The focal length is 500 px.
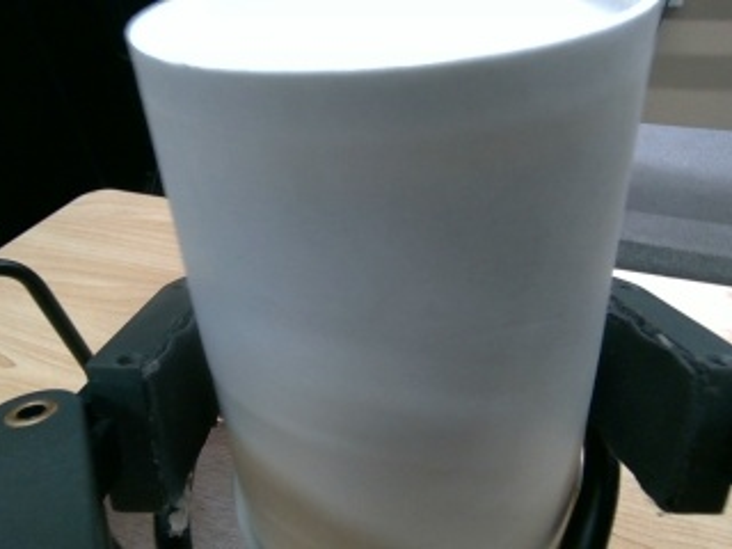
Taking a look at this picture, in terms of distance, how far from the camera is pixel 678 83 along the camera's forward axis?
117.5 centimetres

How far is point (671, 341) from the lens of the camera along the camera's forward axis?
0.071 meters

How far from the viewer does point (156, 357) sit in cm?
6.7

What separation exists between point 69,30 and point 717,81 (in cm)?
144.7

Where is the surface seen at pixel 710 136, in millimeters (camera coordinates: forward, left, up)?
(1929, -1326, 533)

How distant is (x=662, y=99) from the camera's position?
120.7 cm

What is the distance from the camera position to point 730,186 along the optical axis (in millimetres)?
1653

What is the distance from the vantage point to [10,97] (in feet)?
3.212

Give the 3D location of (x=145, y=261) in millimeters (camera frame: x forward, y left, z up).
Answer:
(373, 167, 10)

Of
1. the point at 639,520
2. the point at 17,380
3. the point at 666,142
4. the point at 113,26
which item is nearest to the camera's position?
the point at 639,520

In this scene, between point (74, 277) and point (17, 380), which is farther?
point (74, 277)

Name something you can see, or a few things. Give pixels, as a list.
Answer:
- smooth cup (387,264)

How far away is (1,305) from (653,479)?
0.405 meters

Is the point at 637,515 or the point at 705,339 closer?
the point at 705,339

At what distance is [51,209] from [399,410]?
50.53 inches

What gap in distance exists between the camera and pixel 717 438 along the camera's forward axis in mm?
66

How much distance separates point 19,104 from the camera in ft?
3.268

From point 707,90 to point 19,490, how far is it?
1.460m
